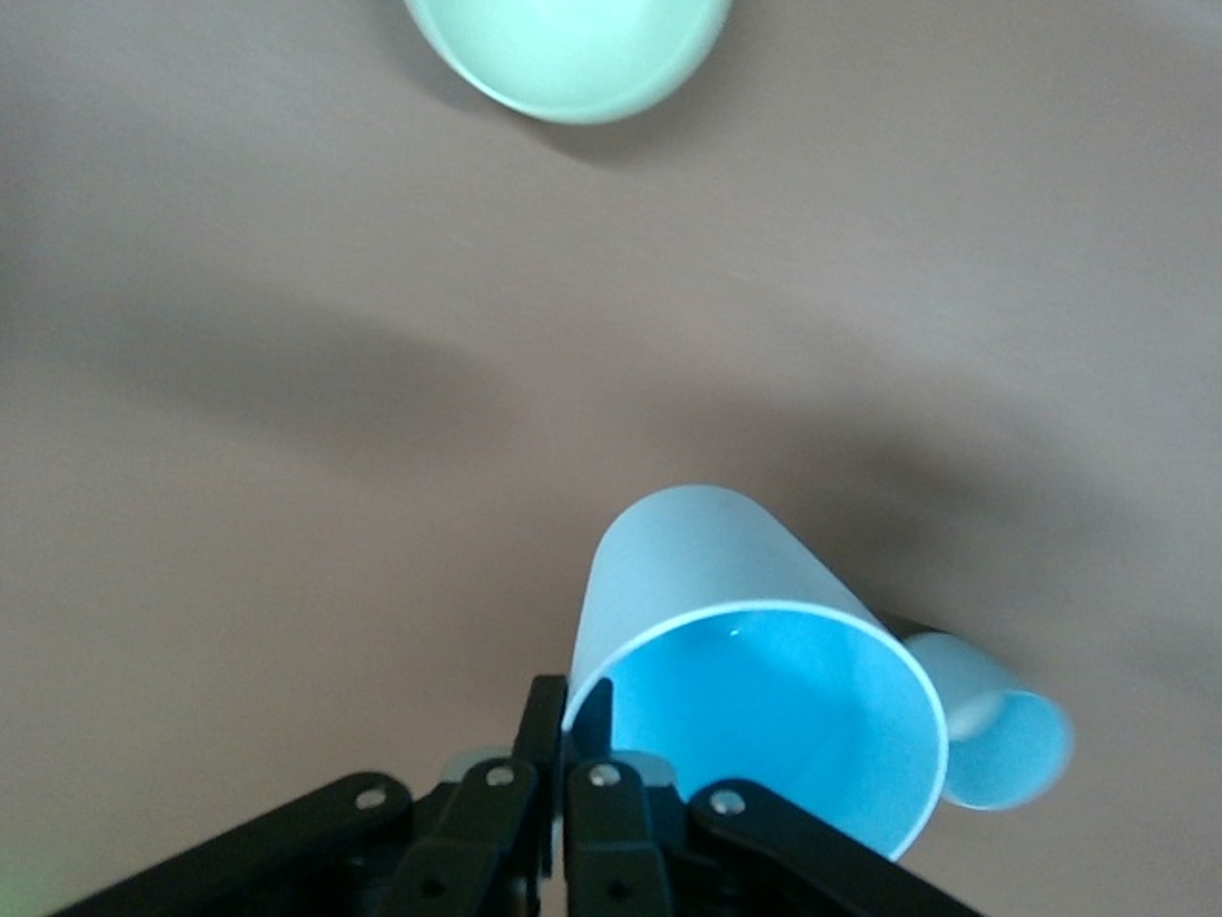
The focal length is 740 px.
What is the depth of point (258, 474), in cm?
40.4
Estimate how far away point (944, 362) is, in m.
0.41
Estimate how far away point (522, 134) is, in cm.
36.4
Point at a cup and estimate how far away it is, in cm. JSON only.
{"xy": [1012, 736], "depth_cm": 43.5}
